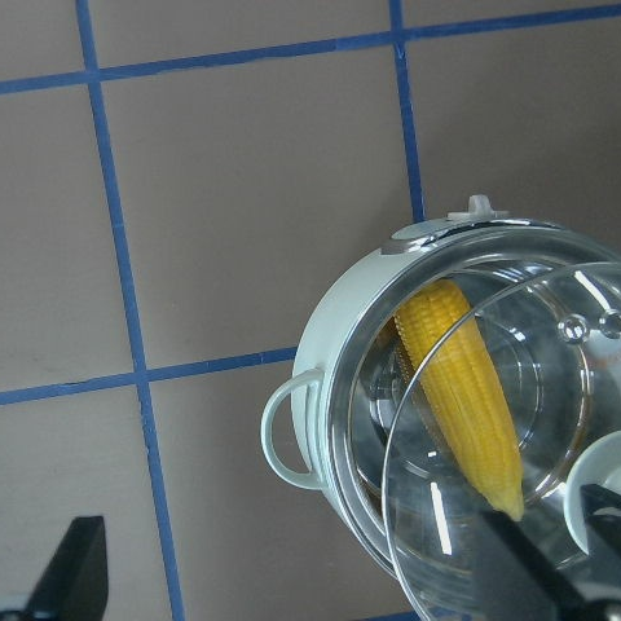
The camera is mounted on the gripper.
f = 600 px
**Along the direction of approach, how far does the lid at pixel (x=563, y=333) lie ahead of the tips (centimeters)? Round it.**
28 centimeters

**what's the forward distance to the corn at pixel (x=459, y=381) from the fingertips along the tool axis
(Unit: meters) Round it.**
0.24 meters

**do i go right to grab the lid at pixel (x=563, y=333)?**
yes

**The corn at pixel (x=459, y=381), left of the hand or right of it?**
right

